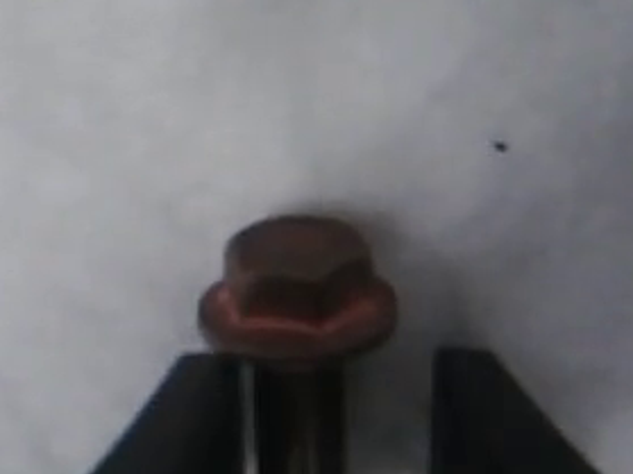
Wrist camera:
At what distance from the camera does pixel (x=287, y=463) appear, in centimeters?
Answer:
12.4 cm
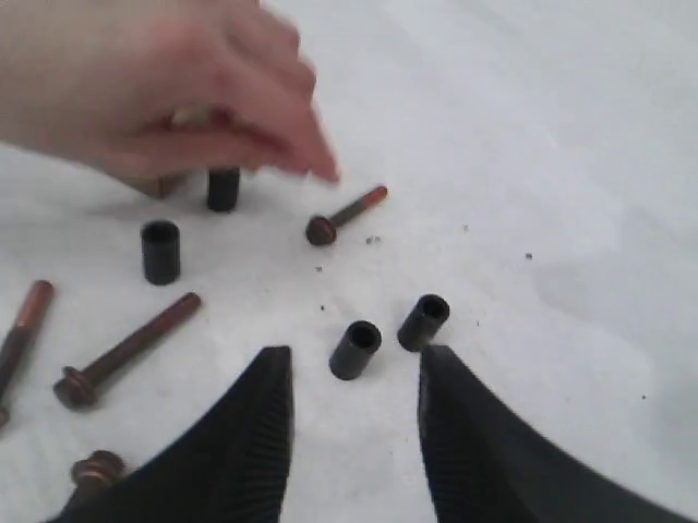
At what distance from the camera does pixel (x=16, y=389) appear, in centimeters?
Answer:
24.0 cm
